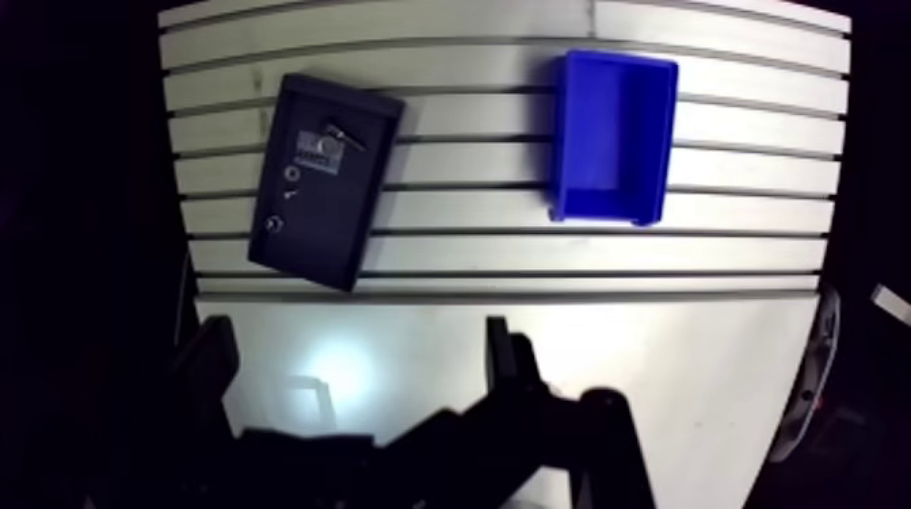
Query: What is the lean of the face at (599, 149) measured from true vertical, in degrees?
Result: approx. 88 degrees
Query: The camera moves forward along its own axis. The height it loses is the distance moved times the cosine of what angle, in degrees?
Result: approx. 20 degrees
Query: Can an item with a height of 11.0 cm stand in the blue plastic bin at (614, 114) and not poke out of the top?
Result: no
